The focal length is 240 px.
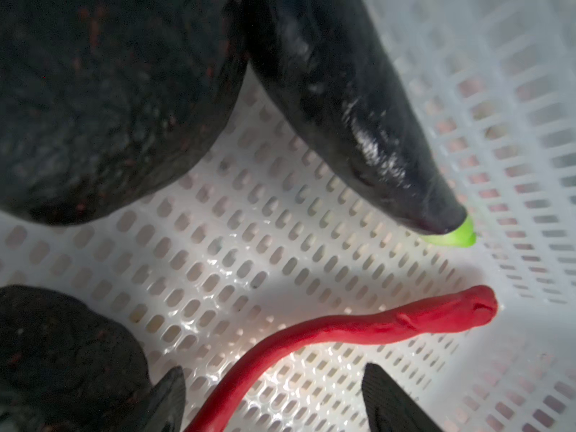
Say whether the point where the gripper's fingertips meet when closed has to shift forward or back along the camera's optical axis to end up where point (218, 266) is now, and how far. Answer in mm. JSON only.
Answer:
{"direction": "forward", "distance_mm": 37}

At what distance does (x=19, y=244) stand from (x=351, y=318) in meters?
0.160

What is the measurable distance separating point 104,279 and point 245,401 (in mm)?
105

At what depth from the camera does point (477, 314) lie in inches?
6.17

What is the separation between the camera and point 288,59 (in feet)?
0.266

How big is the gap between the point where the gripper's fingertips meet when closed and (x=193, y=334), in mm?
59

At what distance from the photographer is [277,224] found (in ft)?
0.436

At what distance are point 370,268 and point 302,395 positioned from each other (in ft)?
0.294

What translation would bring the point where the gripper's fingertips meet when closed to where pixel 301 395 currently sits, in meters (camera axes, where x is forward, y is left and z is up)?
(0.062, -0.015, -0.052)

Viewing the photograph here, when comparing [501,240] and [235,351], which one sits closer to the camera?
[235,351]

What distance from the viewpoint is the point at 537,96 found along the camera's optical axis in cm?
9.9

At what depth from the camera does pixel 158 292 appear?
11.9 cm

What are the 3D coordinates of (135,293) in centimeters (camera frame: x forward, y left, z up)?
(11.5, 7.8, -3.7)

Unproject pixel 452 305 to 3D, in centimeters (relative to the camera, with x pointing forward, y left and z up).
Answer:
(15.0, -9.9, -5.1)

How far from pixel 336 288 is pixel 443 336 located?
10.3 centimetres

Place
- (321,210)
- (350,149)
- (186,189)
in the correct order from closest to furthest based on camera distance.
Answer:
(350,149)
(186,189)
(321,210)

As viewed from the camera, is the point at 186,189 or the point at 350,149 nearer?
the point at 350,149

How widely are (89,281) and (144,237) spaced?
32 millimetres

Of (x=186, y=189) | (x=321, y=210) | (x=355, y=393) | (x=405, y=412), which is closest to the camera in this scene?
(x=405, y=412)

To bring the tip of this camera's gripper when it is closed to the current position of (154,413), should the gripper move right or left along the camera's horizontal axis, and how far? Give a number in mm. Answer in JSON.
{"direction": "left", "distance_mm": 32}

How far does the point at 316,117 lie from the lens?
91 millimetres

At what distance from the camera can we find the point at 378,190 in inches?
4.18

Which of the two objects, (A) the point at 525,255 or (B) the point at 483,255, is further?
(B) the point at 483,255

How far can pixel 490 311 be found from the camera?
16.1cm

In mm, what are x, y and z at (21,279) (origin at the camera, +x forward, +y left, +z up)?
(100, 121, -27)

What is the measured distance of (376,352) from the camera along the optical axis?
16.6 cm

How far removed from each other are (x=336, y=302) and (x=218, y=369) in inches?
3.14
